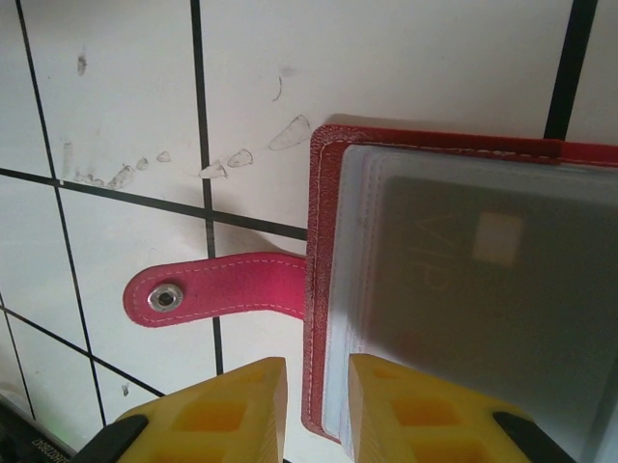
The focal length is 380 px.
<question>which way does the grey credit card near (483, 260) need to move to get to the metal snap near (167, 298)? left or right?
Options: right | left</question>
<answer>left</answer>
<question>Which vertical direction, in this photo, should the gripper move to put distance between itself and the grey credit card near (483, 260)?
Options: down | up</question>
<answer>down</answer>
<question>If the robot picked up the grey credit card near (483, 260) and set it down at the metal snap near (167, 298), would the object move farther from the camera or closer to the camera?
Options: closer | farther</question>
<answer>farther</answer>
